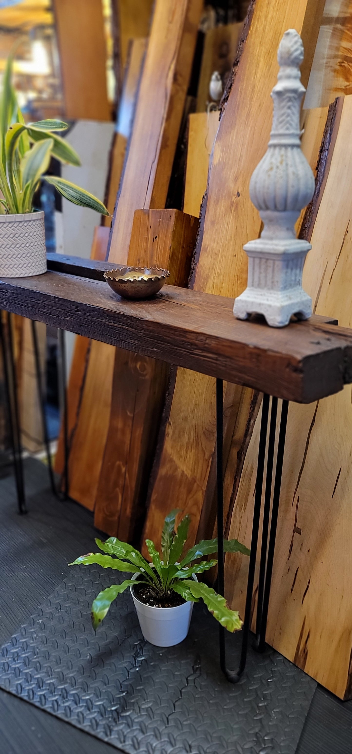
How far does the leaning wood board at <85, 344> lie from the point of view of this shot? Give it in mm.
2268
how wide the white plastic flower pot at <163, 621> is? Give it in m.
0.129
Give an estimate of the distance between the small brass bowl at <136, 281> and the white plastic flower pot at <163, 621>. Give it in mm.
796
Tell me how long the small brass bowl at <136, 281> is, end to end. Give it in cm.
13.2
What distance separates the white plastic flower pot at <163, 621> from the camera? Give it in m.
1.621
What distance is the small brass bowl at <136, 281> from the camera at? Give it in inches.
58.9
